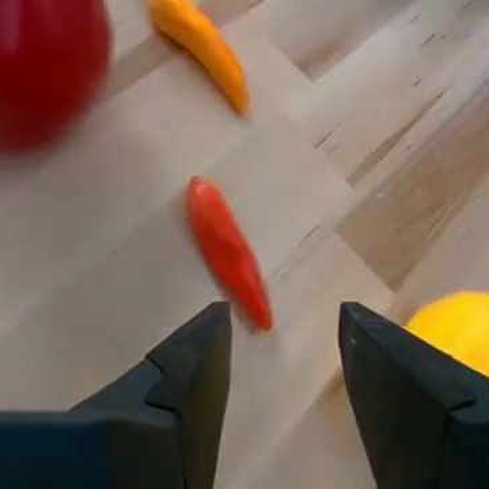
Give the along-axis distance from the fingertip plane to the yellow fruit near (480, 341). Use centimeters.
2.4
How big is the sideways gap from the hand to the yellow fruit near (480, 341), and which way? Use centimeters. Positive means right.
6.3
